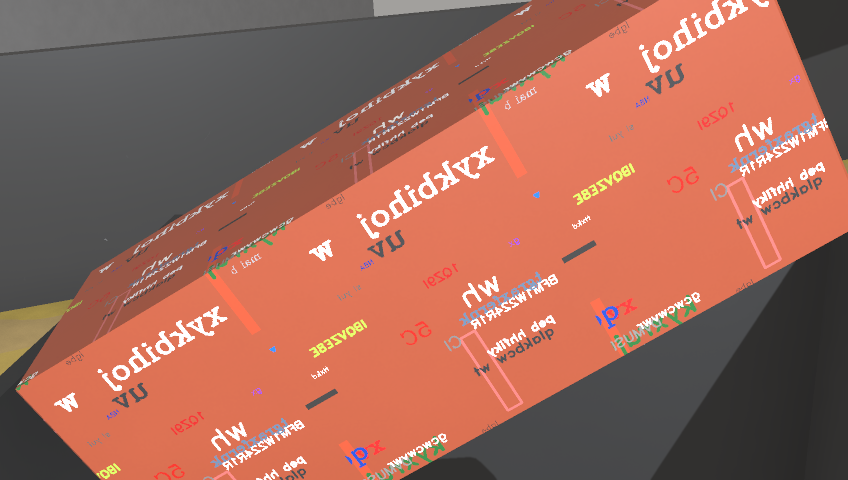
Please determine how far apart the point at 772,367 and the point at 262,124 are. I need it in inches. Just the number. -> 19.2
Please determine how far apart the point at 191,439 and the point at 107,238 are. I need it in inches. Just the number. -> 21.0
Please determine how far apart the point at 499,452 and the point at 683,129 are. I need it in inches. Just the number. -> 8.3
Next: the point at 107,238 or the point at 772,367, which is closer to the camera? -> point at 772,367
